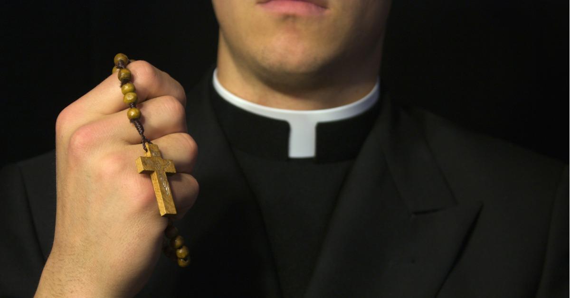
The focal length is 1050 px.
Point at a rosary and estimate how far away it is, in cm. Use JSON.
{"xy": [152, 166], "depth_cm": 62.4}
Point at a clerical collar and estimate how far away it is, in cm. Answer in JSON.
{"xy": [295, 126], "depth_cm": 79.8}
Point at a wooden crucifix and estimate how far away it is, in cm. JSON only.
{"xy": [158, 177], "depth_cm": 62.3}
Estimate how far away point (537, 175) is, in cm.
83.0
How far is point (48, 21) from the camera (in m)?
0.800
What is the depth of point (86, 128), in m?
0.642
